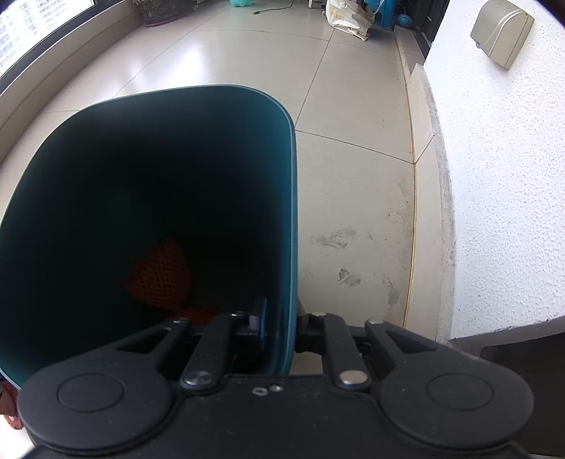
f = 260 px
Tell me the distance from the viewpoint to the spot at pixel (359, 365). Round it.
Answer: Estimated at 0.07m.
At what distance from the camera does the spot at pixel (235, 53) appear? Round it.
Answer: Depth: 0.71m.
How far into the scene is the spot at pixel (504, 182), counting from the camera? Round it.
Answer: Approximately 0.25m.
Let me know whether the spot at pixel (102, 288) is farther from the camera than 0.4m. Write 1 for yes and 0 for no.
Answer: 0
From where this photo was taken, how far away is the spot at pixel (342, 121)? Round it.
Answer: It's 0.59m away.
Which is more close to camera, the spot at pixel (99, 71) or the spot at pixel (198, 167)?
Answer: The spot at pixel (198, 167) is in front.
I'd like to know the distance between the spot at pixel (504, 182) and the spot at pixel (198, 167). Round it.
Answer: roughly 0.37m
